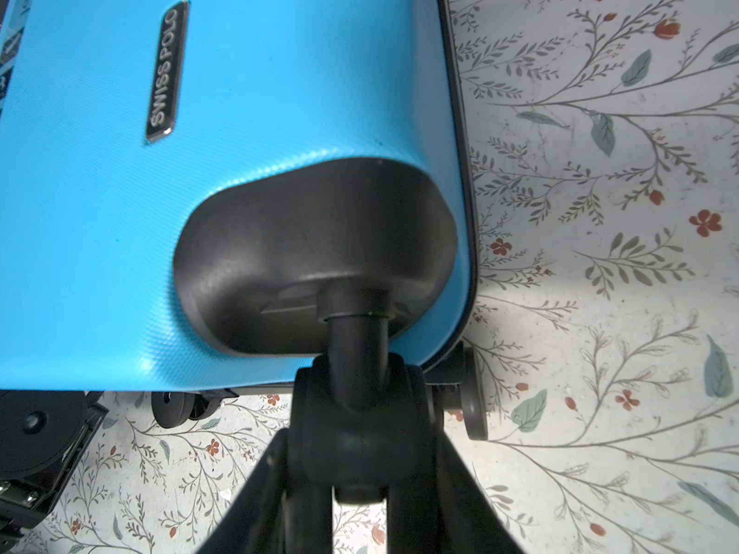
> The spot at <666, 295> or the spot at <38, 299>: which one is farther away from the camera?
spot at <666, 295>
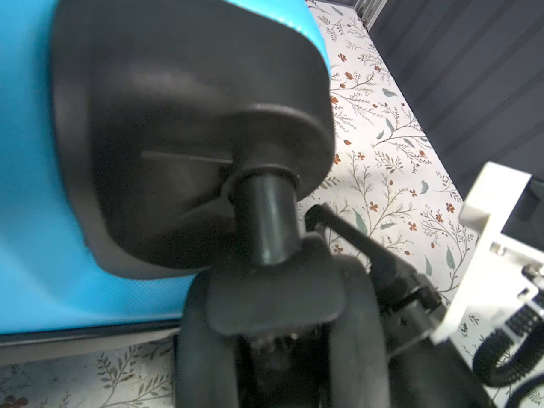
> The spot at <480, 184> or the spot at <279, 46>: which one is farther away from the camera?
spot at <480, 184>
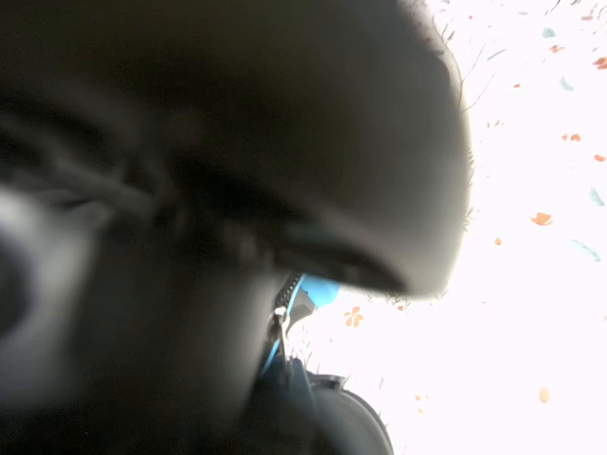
> The spot at <399, 368> or the spot at <554, 62>: which one is farther away from the camera?
spot at <554, 62>
